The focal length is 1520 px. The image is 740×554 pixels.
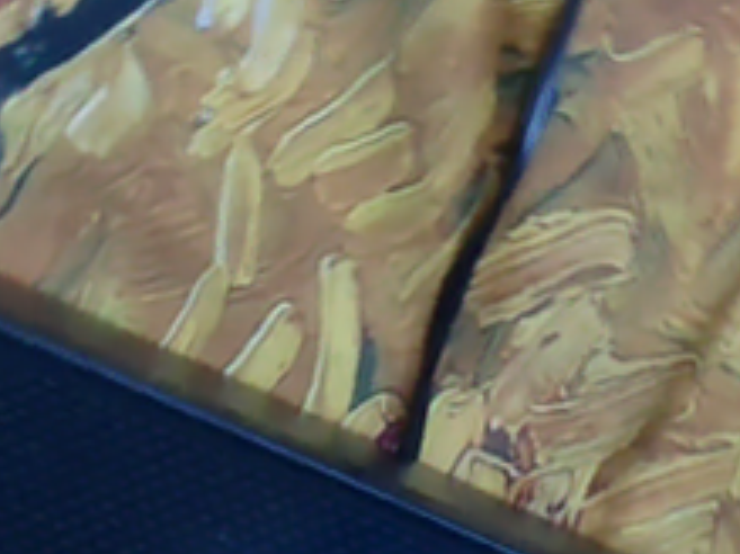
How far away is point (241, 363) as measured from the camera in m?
0.309

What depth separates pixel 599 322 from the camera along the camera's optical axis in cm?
31.7

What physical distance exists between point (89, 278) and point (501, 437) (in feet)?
0.296

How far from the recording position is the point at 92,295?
1.004ft

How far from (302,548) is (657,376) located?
0.314 feet

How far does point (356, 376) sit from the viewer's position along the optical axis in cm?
31.3

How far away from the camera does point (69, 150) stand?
0.304 metres

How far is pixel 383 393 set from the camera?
0.314m

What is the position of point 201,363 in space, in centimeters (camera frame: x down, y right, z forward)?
(1.7, -3.4, 30.8)

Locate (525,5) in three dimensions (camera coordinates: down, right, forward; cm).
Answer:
(-5.6, 3.2, 30.9)

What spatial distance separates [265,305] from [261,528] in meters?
0.063

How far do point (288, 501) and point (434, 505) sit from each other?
25 mm

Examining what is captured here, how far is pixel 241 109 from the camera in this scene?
0.306 meters

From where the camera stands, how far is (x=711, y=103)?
12.43 inches

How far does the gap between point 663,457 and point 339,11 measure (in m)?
0.115

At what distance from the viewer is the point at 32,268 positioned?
30.5 centimetres

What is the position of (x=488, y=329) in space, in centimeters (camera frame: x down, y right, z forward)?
(1.1, 2.5, 31.5)
